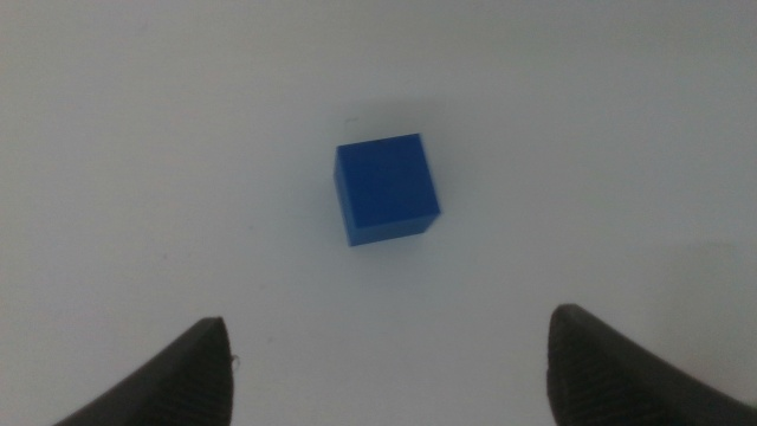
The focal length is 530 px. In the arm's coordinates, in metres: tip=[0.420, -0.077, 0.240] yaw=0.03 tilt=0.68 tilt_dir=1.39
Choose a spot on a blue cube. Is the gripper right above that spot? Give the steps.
Blue cube: at (387, 188)
Where the gripper would land: (331, 369)
Error right in the picture ≈ 0.028 m
Error up in the picture ≈ 0.098 m
Picture right, in the arm's axes = (cos(yaw), sin(yaw)) = (cos(0.03), sin(0.03)) = (1.000, 0.030)
Picture up, in the arm's axes = (-sin(yaw), cos(yaw)) = (-0.030, 1.000)
Move = error right * picture right + error up * picture up = 0.028 * (1.000, 0.030) + 0.098 * (-0.030, 1.000) = (0.025, 0.099) m
New position = tip + move = (0.420, -0.077) + (0.025, 0.099) = (0.445, 0.022) m
Distance to move = sqrt(0.025^2 + 0.099^2) = 0.102 m
Lined up (within 0.02 m)? 0.102 >= 0.02, so no
